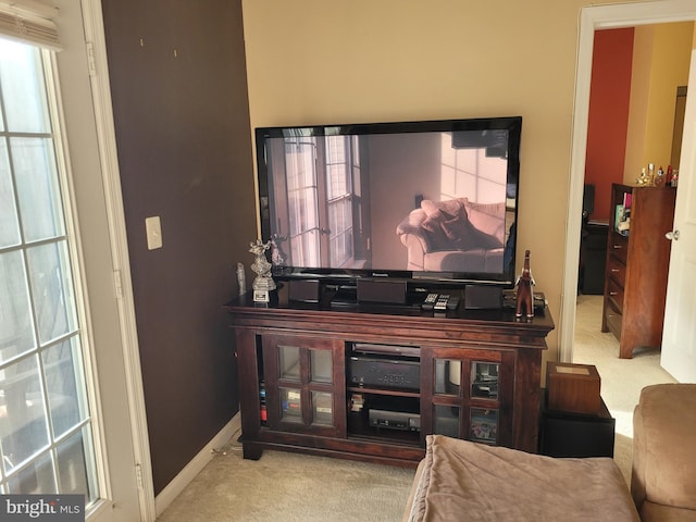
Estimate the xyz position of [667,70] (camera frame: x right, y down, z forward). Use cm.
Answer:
(274, -164, 442)

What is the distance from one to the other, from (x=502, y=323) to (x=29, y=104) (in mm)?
1827

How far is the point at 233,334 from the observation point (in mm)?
2742

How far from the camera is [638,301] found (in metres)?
3.56

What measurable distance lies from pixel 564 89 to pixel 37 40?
2.13m

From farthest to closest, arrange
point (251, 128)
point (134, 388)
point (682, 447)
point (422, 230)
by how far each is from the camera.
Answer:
point (251, 128) > point (422, 230) > point (134, 388) > point (682, 447)

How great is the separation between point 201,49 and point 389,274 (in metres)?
1.37

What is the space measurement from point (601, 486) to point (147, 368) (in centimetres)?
165

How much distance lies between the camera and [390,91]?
8.56 feet

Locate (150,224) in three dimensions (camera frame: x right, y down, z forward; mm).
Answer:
(-790, -146, 2062)

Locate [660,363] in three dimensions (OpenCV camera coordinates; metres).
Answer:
(2.09, 0.69, 3.45)

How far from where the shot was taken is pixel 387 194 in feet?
8.00

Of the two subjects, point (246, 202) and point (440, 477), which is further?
point (246, 202)

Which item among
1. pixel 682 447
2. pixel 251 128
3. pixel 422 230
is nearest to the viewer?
pixel 682 447

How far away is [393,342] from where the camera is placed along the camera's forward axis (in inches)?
90.0

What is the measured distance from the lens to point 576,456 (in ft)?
7.26

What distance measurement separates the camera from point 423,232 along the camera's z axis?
2422 mm

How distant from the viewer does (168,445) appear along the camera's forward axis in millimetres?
2232

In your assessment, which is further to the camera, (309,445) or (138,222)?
(309,445)

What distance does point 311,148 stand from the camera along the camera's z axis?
2473 mm

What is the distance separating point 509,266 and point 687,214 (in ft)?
4.95

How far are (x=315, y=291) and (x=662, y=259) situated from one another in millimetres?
2492

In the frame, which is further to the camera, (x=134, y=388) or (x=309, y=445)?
(x=309, y=445)
